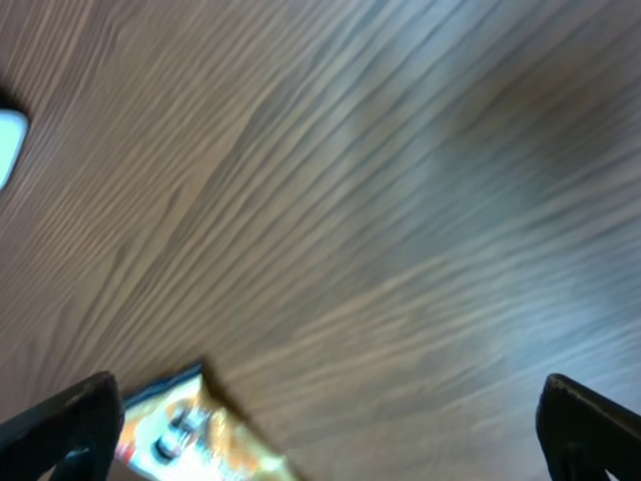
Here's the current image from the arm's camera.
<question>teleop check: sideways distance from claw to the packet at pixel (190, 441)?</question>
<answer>Left: 10.9 centimetres</answer>
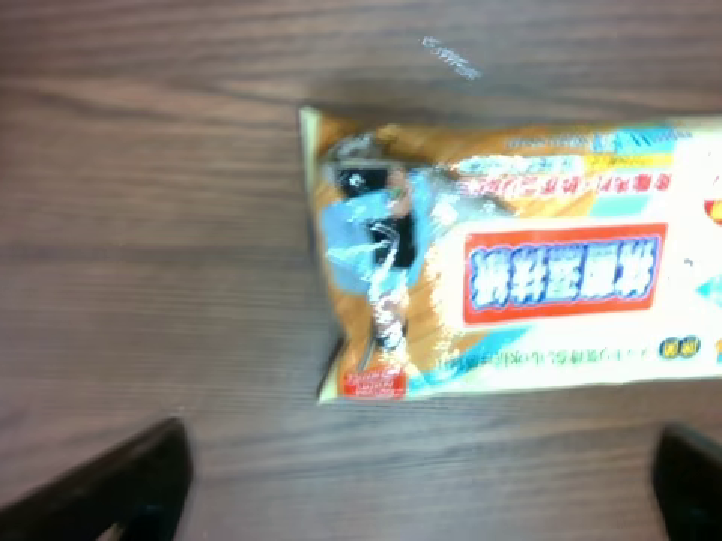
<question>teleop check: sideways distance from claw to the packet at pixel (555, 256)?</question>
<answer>Right: 5.4 centimetres</answer>
